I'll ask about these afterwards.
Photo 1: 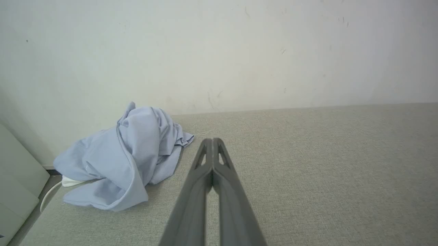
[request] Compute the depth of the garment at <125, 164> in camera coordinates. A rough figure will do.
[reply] about 22 cm
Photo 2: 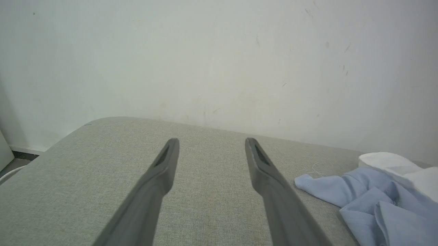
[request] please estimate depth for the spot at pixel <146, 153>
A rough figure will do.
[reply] about 31 cm
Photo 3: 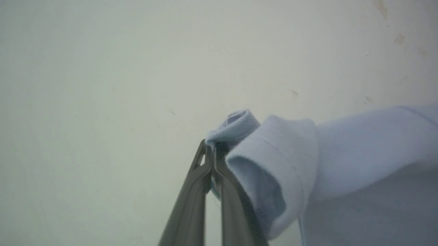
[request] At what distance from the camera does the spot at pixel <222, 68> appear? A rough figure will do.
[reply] about 30 cm
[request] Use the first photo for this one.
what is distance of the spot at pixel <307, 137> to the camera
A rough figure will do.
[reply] about 33 cm
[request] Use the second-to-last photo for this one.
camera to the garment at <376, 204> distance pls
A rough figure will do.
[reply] about 21 cm
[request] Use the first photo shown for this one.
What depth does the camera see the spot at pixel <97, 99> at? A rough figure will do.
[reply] about 58 cm
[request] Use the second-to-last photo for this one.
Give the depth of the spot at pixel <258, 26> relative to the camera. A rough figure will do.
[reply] about 45 cm
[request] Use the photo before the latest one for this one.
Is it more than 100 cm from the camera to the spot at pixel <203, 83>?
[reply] no
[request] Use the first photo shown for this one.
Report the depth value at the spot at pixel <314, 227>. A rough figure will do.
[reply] about 20 cm
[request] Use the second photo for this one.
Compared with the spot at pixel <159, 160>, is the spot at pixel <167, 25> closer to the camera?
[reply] no
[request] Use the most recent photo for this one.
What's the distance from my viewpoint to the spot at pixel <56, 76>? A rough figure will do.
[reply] about 32 cm
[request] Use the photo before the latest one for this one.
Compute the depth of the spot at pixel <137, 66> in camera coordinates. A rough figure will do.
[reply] about 51 cm
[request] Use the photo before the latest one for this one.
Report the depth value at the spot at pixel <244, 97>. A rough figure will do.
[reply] about 55 cm
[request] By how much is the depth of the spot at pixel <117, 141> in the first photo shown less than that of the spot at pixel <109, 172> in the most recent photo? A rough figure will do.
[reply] 6 cm
